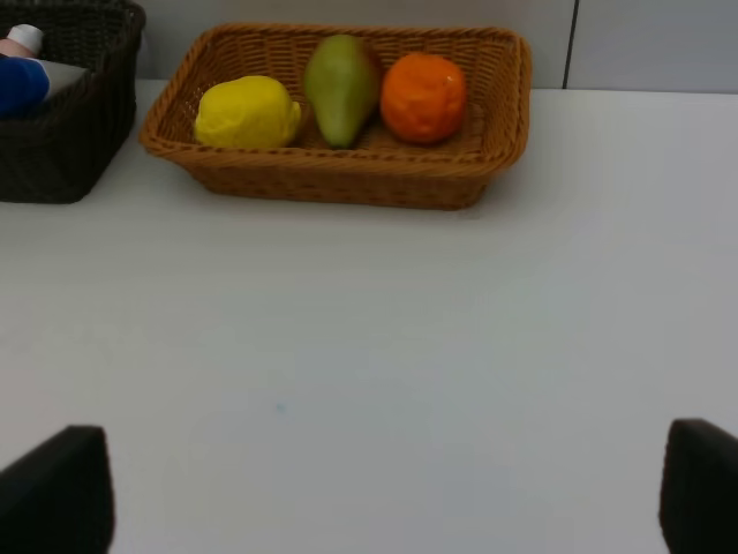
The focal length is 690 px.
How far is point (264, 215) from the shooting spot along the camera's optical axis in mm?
577

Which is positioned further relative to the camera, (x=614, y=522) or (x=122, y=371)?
(x=122, y=371)

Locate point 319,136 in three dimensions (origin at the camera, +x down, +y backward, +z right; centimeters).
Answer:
(-12.6, -61.2, -4.1)

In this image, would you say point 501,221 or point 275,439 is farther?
point 501,221

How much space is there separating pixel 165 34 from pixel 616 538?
584 millimetres

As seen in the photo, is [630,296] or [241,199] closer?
[630,296]

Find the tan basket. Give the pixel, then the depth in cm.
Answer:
(345, 180), 54.0 cm

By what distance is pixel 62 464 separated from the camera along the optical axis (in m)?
0.102

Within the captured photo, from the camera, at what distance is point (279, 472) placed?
1.361ft

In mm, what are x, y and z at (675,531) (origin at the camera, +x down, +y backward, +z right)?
(41, -114, 50)

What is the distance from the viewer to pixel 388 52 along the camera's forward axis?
2.064 feet

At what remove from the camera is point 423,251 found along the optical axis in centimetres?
53.4

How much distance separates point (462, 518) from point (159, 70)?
21.40 inches

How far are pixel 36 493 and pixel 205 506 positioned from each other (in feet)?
1.077

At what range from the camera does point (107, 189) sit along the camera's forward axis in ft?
2.025

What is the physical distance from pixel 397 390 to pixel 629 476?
14.4 cm

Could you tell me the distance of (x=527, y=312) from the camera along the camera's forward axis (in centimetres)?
48.4

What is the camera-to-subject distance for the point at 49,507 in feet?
0.324
